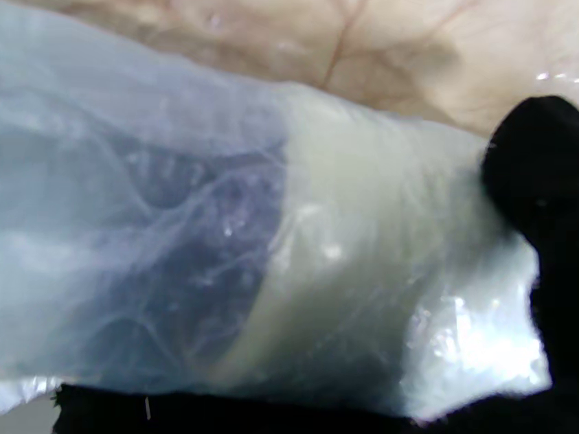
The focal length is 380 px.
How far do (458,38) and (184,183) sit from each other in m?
0.080

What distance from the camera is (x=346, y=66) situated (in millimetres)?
101

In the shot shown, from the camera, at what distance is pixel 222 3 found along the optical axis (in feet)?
0.267

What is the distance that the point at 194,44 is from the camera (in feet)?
0.274

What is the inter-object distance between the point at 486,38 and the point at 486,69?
0.036 feet

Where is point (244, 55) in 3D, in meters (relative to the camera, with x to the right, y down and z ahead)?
(-0.011, -0.038, 0.089)

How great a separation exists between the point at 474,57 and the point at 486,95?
0.056 ft

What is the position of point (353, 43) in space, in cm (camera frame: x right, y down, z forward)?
(1.6, -4.3, 9.5)

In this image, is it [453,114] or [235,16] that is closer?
[235,16]

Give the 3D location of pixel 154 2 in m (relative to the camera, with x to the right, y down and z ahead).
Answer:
(-0.029, -0.046, 0.079)

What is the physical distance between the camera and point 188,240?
7.2 cm

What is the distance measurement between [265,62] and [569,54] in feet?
0.282

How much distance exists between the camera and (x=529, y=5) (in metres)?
0.095

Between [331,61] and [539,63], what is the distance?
61 mm

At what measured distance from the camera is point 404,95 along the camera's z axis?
0.369 feet

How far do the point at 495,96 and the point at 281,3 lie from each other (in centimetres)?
7.4

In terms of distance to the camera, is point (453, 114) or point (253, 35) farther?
point (453, 114)

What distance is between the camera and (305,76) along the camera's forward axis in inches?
3.96

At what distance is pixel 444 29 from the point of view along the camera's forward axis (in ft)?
0.316

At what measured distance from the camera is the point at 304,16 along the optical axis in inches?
3.43
